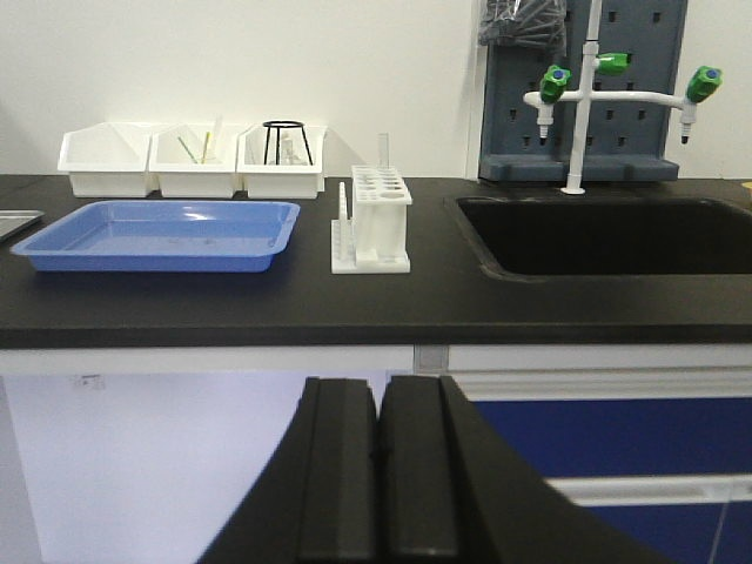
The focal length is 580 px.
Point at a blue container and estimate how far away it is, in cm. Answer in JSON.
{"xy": [176, 235], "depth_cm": 88.1}
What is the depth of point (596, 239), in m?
1.15
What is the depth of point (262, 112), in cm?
126.2
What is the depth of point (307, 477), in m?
0.09
